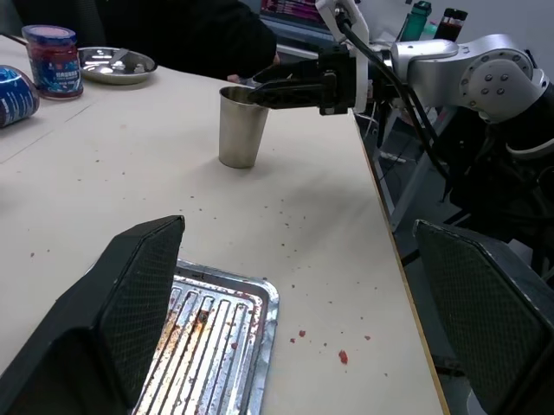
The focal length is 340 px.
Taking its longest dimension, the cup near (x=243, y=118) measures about 0.100 metres.
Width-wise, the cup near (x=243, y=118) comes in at 0.050 metres.
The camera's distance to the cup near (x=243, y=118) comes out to 0.381 metres.
